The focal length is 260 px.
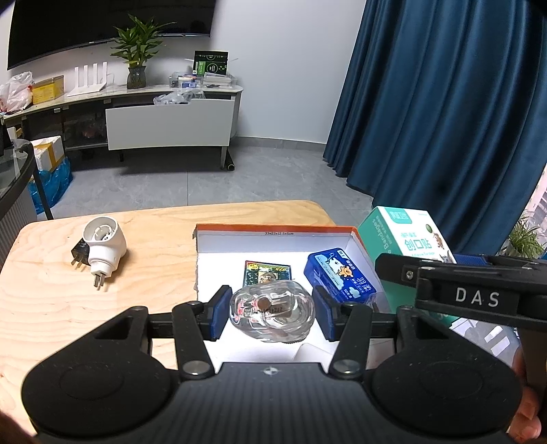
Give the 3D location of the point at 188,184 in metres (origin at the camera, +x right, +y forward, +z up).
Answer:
(-0.401, 1.170, 0.235)

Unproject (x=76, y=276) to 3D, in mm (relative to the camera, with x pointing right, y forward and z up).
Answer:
(-254, 256, -56)

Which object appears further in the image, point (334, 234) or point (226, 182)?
point (226, 182)

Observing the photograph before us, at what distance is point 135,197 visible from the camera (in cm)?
101.7

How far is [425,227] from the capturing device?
0.183 meters

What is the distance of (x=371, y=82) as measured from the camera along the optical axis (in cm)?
116.6

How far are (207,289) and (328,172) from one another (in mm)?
1421

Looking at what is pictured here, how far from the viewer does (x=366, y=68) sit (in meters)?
1.156

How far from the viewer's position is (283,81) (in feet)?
4.573

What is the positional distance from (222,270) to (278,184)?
1048mm

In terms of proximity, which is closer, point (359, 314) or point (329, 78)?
point (359, 314)

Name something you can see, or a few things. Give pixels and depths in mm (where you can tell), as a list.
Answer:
- picture card [267,273]: 302 mm
- white plug adapter [101,248]: 249 mm
- wooden table [51,307]
- TV cabinet [164,120]: 969 mm
- blue tin [338,275]: 302 mm
- clear glass bottle [272,313]

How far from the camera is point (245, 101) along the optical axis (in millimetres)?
1447

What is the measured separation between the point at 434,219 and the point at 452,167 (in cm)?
25.8

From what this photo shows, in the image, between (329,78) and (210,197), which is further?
(329,78)

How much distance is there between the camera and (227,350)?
0.238m

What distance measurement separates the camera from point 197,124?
40.79 inches

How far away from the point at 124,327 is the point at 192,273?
0.232 meters
